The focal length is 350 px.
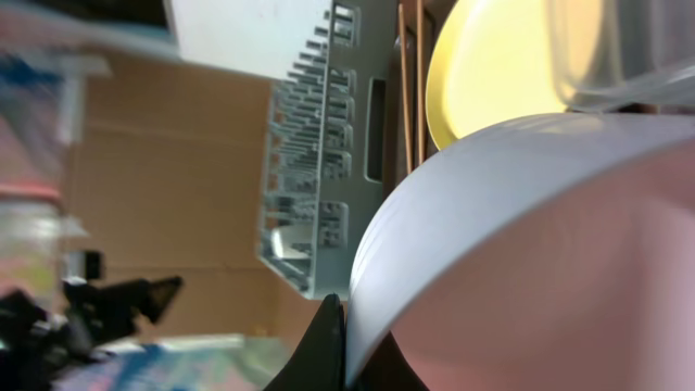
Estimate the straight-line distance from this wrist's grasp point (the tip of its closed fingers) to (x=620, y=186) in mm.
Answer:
90

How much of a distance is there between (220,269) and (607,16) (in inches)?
41.37

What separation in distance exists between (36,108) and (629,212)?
1.232m

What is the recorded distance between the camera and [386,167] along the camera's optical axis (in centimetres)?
49.4

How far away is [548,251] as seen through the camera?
122mm

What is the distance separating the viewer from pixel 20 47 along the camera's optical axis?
0.916 m

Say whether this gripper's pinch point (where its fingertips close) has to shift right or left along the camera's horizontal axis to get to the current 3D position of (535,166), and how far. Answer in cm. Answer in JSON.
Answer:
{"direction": "right", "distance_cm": 3.5}

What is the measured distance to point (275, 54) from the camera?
0.959 metres

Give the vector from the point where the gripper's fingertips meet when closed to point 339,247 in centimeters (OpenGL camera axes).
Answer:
(-0.7, -3.7, -38.0)

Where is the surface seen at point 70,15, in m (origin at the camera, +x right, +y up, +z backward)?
(-0.750, 0.487, -0.954)

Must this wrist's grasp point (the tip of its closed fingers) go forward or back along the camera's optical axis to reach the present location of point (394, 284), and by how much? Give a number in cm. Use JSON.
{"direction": "back", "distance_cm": 2.6}

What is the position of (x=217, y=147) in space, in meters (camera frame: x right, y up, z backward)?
(-0.383, 0.142, -1.065)

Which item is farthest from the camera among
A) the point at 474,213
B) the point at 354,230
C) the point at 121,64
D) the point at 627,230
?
the point at 121,64

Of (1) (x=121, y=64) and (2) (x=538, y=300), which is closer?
(2) (x=538, y=300)

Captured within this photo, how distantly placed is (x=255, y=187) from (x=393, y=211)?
105.0 centimetres

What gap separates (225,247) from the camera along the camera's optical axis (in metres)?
1.062

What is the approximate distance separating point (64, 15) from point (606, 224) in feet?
4.251

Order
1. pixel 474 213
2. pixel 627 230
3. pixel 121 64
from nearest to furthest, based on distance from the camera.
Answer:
pixel 474 213 < pixel 627 230 < pixel 121 64

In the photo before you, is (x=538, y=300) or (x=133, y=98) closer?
(x=538, y=300)

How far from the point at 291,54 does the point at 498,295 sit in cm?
93.6

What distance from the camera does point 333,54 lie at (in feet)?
1.602

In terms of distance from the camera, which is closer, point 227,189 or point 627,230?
point 627,230

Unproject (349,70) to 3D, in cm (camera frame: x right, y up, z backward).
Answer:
(0.7, 17.4, -49.3)

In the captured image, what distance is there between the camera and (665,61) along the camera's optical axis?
7.67 inches

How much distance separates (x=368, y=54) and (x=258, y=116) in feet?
2.241

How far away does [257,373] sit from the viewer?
1.097 meters

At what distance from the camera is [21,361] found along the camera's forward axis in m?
0.428
